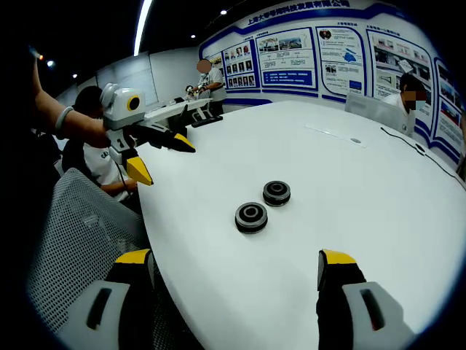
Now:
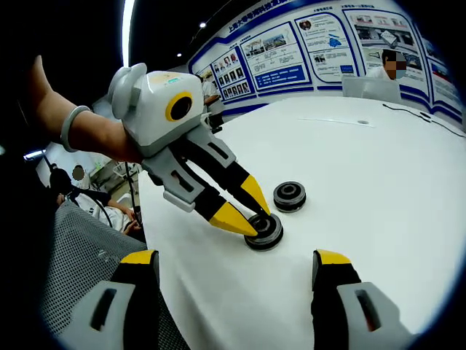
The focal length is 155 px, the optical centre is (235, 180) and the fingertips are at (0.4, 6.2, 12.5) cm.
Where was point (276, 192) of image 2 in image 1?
[266, 188]
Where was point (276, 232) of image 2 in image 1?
[262, 220]
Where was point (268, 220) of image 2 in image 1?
[256, 209]
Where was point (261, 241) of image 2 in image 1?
[248, 225]
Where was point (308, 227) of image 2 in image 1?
[288, 221]
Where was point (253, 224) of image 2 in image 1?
[244, 210]
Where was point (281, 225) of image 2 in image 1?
[266, 215]
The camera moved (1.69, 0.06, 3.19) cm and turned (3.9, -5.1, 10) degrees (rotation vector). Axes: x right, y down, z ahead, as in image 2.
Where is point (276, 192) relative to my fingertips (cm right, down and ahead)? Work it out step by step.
In image 1: (266, 188)
Lens distortion: small
Without the rotation = (266, 188) rotated by (-3.9, 5.1, -10) degrees = (283, 192)
Parallax in x = 283 − 276 = 7 px, too small to triangulate
Depth ≈ 19.2 cm
Right of the camera ≈ 5.2 cm
Down from the camera ≈ 1.6 cm
Offset = (right, down, depth) − fingertips = (5.2, 1.6, 19.2) − (0.4, 6.2, 12.5) = (4.8, -4.6, 6.7) cm
Between the fingers? no
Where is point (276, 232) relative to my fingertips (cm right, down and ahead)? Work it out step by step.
In image 1: (262, 220)
Lens distortion: small
Without the rotation = (262, 220) rotated by (-3.9, 5.1, -10) degrees = (285, 226)
Parallax in x = 285 − 276 = 9 px, too small to triangulate
Depth ≈ 14.4 cm
Right of the camera ≈ 4.0 cm
Down from the camera ≈ 5.2 cm
Offset = (right, down, depth) − fingertips = (4.0, 5.2, 14.4) − (0.4, 6.2, 12.5) = (3.6, -1.0, 1.9) cm
Between the fingers? no
